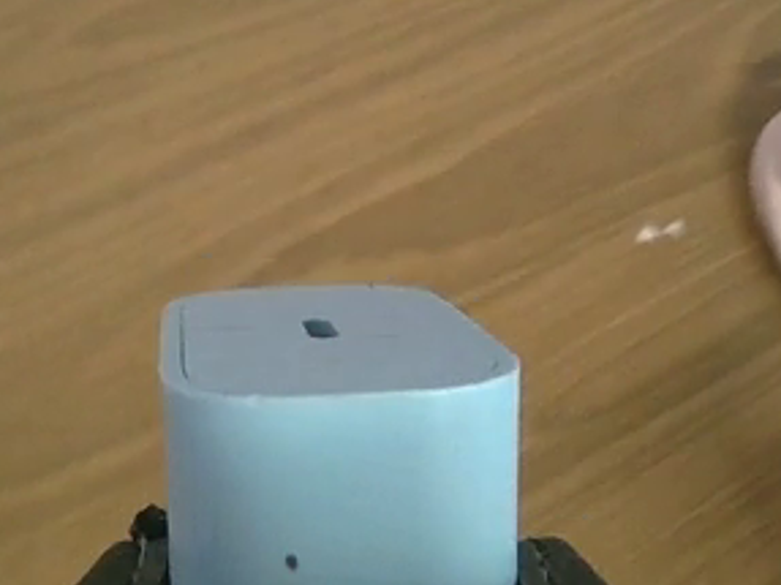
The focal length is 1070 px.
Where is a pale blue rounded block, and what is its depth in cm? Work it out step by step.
Location: (338, 417)
Opposite edges: (172, 576), (515, 576)
Span in the image = 515 - 172 = 343 px
Actual span: about 2.5 cm
Distance from the camera = focal length * actual span / span in the image = 1070 * 2.5 / 343 = 7.8 cm
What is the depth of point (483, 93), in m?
0.338
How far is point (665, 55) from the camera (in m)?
0.363
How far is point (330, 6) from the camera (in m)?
0.341
